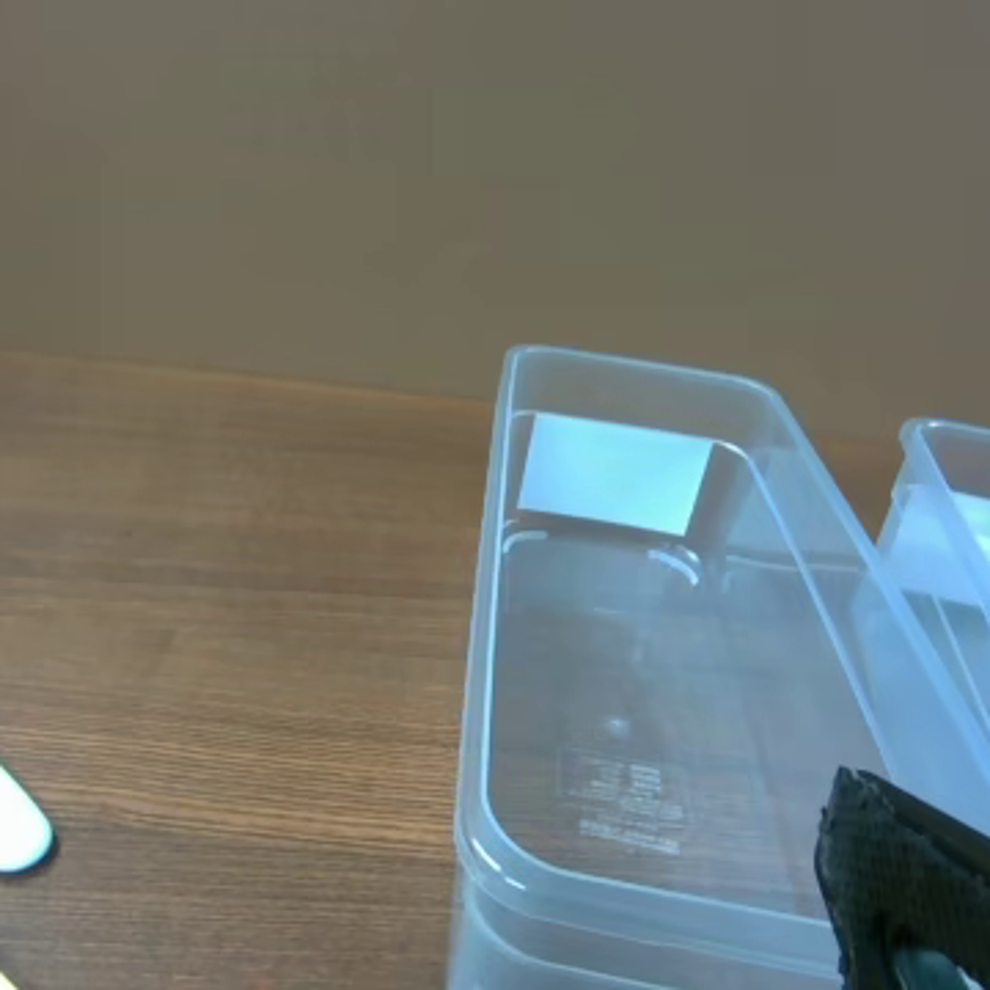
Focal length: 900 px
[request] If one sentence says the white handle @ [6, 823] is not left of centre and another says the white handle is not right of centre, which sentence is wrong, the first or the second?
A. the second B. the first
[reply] B
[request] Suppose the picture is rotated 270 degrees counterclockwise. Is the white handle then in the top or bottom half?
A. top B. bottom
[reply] A
